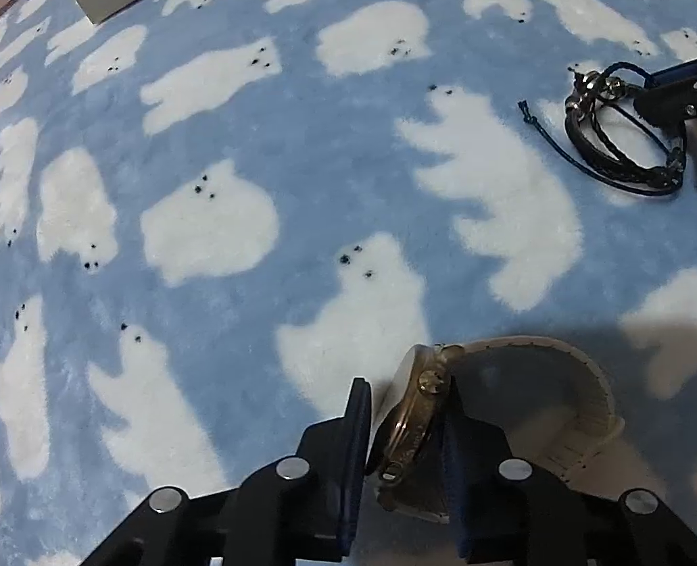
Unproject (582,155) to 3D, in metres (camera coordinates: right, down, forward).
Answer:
(0.094, -0.053, 0.145)

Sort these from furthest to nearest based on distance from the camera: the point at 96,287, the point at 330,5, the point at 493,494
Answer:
the point at 330,5 → the point at 96,287 → the point at 493,494

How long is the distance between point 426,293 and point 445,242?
0.065ft

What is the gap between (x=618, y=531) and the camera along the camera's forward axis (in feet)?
0.180

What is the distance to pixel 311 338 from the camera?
14.1 centimetres

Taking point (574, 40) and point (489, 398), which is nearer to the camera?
point (489, 398)

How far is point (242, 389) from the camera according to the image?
13.9cm

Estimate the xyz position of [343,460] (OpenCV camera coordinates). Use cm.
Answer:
(-0.2, 3.8, 8.3)

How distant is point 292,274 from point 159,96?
0.413 feet

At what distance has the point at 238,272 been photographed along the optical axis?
0.151m

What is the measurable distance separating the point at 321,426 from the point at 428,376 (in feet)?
0.098

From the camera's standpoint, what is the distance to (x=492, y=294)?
5.39 inches

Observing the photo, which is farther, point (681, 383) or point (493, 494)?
point (681, 383)

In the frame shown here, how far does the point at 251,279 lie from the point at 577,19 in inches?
8.54

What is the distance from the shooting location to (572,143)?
0.149 meters

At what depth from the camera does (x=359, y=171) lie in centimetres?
15.6

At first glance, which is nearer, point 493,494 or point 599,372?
point 493,494

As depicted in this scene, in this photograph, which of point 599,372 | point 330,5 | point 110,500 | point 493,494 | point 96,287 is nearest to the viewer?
point 493,494

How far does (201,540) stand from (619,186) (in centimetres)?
18.2

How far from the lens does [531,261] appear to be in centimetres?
13.8

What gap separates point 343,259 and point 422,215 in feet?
0.107

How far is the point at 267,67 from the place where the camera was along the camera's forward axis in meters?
0.178

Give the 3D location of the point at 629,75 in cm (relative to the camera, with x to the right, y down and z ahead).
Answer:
(13.9, -10.8, 15.8)
